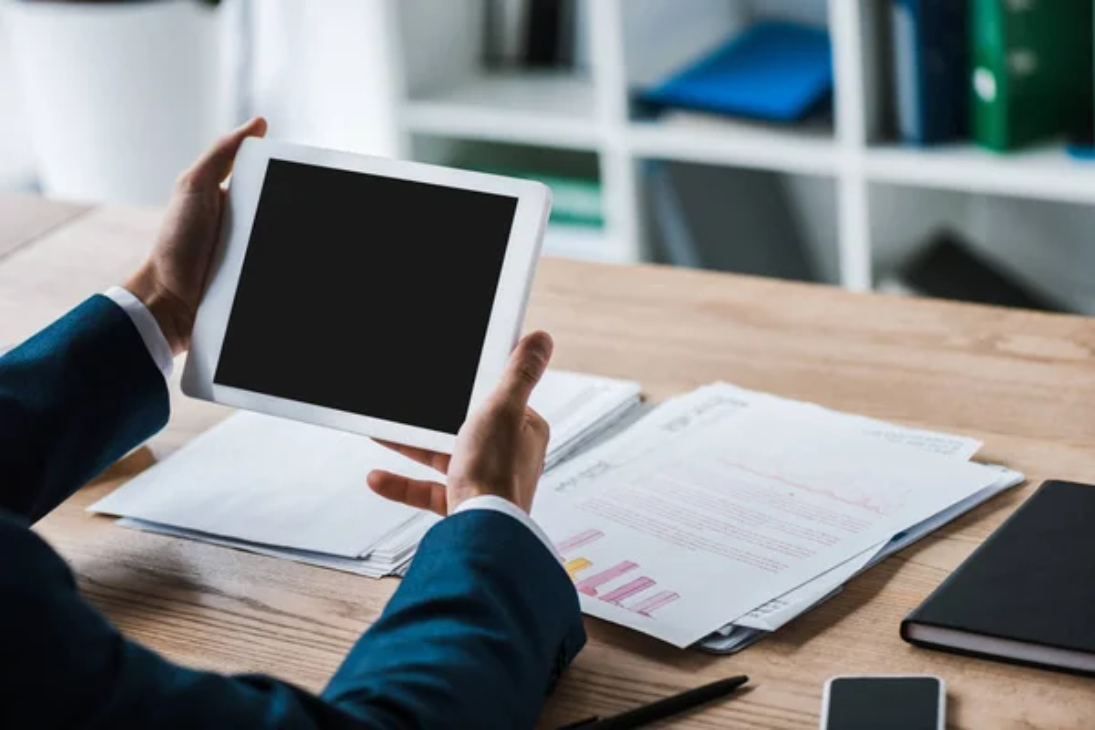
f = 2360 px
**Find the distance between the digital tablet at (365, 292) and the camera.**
5 ft.

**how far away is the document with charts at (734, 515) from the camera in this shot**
5 ft.

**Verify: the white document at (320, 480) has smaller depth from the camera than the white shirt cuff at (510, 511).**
No.

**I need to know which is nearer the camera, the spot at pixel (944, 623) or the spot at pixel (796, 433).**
The spot at pixel (944, 623).

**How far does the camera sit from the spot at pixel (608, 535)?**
5 ft.

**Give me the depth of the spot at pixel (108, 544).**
5 ft.

